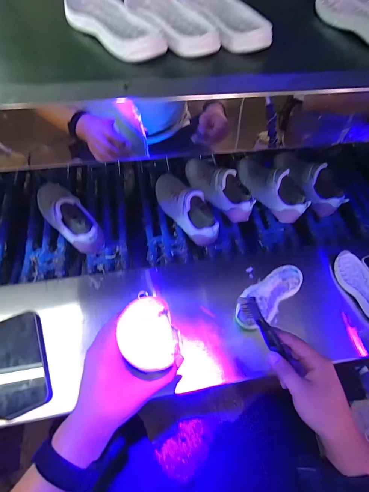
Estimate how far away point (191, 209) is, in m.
0.624
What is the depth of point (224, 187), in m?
0.661
